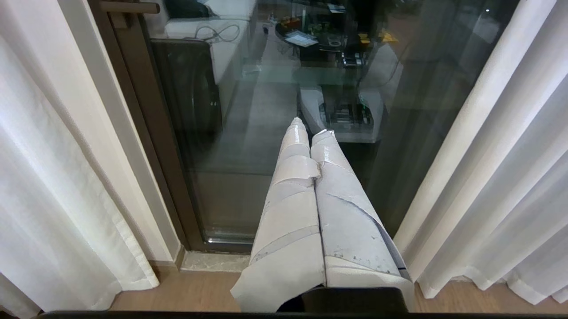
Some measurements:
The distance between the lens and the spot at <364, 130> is 824 millimetres.
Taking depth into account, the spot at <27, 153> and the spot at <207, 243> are 803 millimetres apart.
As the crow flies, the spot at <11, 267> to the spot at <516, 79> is 1243 millimetres.
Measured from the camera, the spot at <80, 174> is 718 millimetres away.
